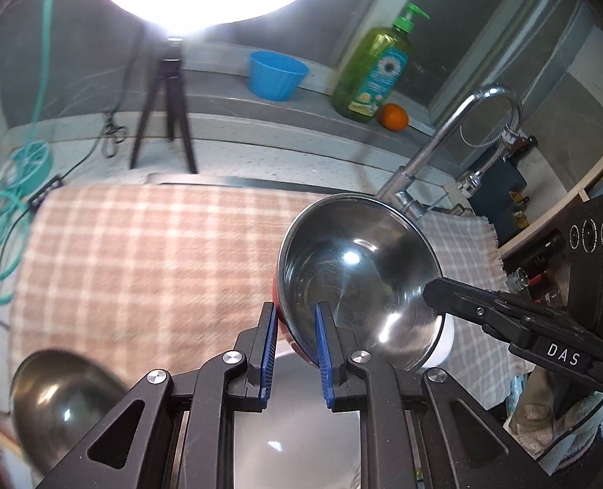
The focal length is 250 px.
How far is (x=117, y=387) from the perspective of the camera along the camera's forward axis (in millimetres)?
155

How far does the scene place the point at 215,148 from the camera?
397 mm

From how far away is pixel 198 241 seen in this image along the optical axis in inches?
10.44

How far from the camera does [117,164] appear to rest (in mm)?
306

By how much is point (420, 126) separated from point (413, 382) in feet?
2.370

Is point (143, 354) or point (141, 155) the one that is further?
point (141, 155)

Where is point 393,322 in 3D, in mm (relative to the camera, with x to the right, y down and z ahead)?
(64, 54, 160)

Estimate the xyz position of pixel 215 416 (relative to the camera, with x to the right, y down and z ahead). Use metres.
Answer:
(-0.022, 0.046, 0.052)

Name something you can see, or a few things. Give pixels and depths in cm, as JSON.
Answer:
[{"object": "orange", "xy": [393, 116], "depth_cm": 47.2}, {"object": "tap", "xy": [439, 139], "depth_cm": 31.5}, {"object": "green soap bottle", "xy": [374, 75], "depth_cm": 36.4}, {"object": "checked cloth", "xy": [138, 251], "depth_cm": 23.0}, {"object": "blue cup", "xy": [277, 74], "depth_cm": 33.1}, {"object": "white plate", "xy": [298, 442], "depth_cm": 18.6}]

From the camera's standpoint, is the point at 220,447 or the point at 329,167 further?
the point at 329,167

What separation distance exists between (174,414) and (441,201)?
2.337 ft

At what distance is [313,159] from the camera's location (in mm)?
477

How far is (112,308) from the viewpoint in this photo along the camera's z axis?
0.621ft

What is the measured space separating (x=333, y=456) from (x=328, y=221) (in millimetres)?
232

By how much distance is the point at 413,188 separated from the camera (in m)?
0.572

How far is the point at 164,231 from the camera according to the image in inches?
10.01

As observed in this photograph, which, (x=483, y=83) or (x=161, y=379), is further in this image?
(x=483, y=83)

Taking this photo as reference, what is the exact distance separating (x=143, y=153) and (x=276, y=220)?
0.259 metres
